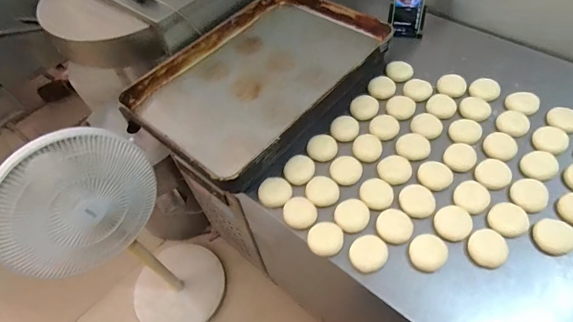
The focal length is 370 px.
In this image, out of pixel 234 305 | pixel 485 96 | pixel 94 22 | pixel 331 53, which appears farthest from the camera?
pixel 234 305

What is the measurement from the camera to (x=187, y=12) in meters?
0.973

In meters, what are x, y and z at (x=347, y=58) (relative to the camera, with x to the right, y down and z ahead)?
(0.165, -0.276, 1.001)

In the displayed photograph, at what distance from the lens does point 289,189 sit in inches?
30.96

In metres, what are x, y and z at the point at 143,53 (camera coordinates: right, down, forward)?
(-0.393, -0.295, 1.042)

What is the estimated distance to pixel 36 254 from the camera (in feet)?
2.502

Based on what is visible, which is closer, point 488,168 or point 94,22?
point 488,168

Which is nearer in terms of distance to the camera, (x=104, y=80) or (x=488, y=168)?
(x=488, y=168)

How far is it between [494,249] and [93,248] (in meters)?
0.838

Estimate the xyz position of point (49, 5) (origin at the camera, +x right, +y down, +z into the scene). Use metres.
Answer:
(-0.652, -0.427, 1.048)

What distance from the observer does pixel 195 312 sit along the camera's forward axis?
4.644 ft

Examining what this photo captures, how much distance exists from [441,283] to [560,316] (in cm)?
18.7

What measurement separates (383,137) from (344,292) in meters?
0.592

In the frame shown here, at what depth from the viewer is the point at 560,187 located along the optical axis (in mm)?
708

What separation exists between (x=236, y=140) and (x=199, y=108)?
0.600 ft

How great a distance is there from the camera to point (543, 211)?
2.273 feet

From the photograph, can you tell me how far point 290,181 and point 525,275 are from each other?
45.9 cm

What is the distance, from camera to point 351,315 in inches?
46.37

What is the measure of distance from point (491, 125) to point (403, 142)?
0.212m

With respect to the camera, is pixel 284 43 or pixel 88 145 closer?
pixel 88 145

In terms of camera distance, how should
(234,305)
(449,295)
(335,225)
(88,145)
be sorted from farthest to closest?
(234,305) → (88,145) → (335,225) → (449,295)

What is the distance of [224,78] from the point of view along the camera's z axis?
38.47 inches

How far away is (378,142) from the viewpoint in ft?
2.678
